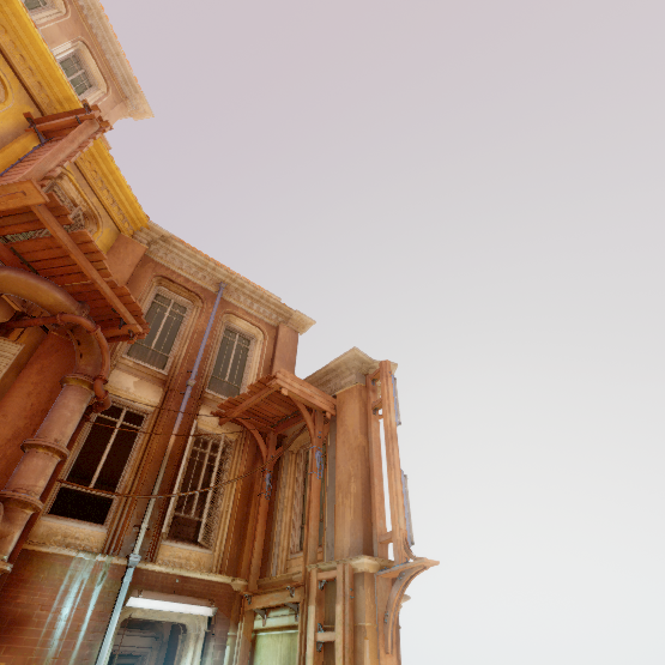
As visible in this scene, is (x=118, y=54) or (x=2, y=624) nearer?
(x=2, y=624)

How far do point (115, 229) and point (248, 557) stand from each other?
9.18 metres

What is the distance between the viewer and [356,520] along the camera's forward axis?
7134 millimetres

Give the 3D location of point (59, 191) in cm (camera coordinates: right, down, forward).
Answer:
(-651, -334, 924)

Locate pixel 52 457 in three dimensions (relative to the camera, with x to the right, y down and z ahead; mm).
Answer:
(-4868, 2169, 6514)

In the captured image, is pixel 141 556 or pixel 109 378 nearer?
pixel 141 556

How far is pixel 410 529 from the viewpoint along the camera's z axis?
6614mm

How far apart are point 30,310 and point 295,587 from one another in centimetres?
762

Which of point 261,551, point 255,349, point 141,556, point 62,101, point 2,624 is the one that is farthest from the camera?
point 255,349

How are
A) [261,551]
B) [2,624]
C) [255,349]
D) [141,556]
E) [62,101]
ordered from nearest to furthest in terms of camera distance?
[2,624] → [141,556] → [261,551] → [62,101] → [255,349]

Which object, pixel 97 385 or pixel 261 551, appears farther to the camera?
pixel 261 551

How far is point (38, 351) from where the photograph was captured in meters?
7.83

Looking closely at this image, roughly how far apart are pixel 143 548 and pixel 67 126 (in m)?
8.93

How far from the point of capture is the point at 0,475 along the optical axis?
638 cm

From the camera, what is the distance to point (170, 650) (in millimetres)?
8362

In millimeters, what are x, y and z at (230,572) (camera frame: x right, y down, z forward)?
(-2231, 5226, 8091)

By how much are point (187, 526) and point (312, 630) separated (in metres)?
14.0

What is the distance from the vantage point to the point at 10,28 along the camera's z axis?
799 centimetres

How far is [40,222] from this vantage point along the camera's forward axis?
264 inches

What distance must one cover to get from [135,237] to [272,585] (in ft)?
32.0

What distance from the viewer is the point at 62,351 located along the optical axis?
813 cm

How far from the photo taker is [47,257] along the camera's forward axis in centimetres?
723

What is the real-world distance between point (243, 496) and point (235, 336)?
521cm
